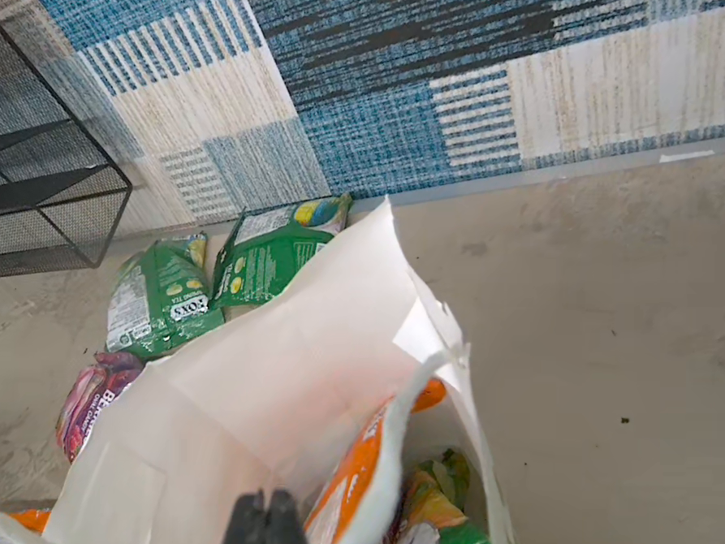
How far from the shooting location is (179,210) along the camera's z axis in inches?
28.09

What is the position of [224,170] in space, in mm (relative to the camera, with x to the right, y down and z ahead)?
(-174, -118, 655)

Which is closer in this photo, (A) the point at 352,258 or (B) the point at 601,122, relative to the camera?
(A) the point at 352,258

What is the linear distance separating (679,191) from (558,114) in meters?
0.119

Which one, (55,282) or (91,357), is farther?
(55,282)

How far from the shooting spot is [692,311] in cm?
45.4

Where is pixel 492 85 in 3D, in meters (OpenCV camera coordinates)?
(0.119, -0.170, 0.546)

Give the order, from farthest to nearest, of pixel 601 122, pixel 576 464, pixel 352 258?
pixel 601 122 → pixel 576 464 → pixel 352 258

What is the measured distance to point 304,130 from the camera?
1.975 ft

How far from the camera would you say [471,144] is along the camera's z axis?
59.9 centimetres

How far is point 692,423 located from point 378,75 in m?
0.361

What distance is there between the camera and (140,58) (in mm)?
548

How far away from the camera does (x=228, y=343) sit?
0.224 metres

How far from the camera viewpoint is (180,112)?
23.54 inches

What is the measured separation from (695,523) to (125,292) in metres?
0.520

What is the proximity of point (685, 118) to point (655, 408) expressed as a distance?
0.894 ft

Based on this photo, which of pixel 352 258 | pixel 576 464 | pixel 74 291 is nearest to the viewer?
pixel 352 258

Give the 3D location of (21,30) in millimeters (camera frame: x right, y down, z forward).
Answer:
(-376, -250, 528)

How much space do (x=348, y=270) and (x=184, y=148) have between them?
491 millimetres

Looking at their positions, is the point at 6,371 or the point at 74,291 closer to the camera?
the point at 6,371

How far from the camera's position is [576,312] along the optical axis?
1.571ft

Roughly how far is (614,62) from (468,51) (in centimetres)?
12.3

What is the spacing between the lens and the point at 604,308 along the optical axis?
47.4 cm
